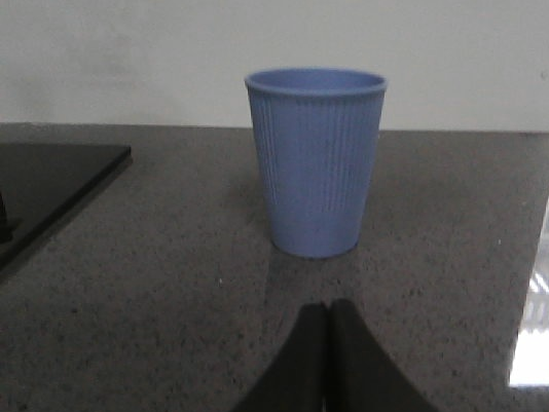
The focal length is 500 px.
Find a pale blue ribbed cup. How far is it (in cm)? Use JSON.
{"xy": [316, 115], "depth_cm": 24.7}
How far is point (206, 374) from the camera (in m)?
0.21
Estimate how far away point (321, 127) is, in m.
0.25
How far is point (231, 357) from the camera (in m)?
0.23
